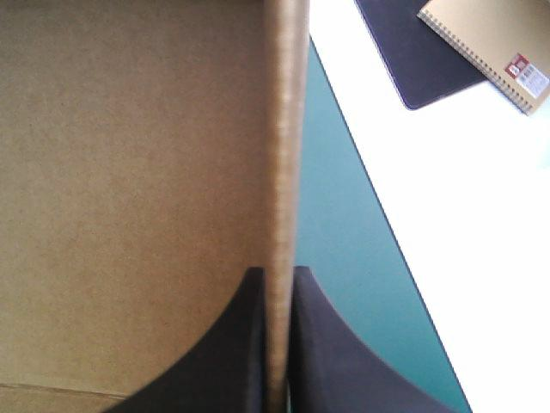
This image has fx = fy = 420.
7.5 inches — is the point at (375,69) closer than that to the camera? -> No
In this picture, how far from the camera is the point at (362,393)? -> The z-distance from the camera to the point at (362,393) is 2.5 inches.
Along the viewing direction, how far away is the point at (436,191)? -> From where the picture was taken, the point at (436,191) is about 15.4 inches away.
